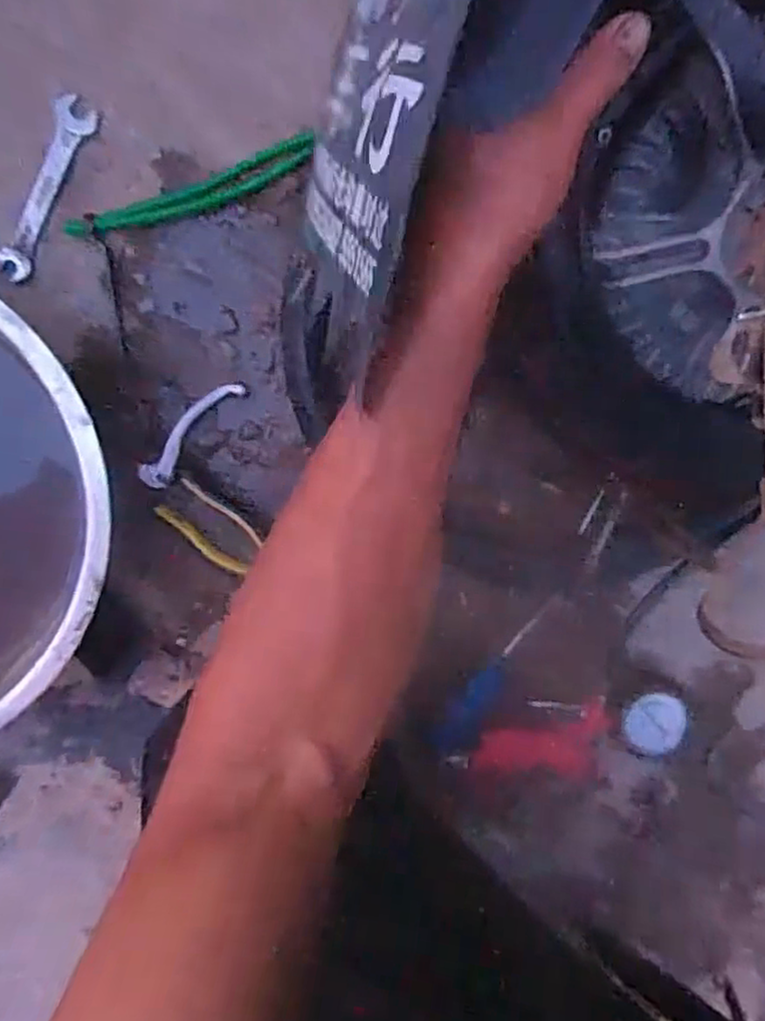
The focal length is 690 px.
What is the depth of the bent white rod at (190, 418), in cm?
57.9
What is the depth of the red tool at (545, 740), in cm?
61.6
